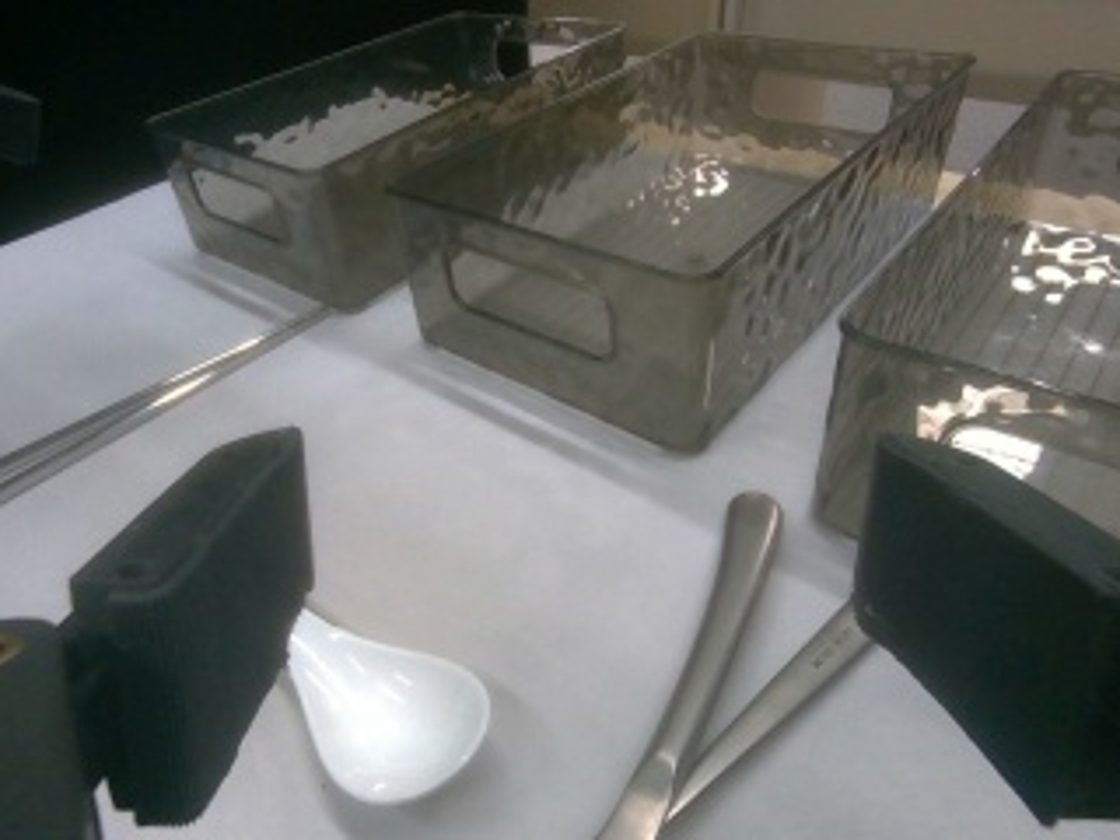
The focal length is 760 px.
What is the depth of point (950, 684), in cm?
7.8
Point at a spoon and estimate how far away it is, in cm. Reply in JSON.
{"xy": [393, 701], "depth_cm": 21.9}
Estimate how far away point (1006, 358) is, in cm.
30.8
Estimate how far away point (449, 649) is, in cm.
23.1
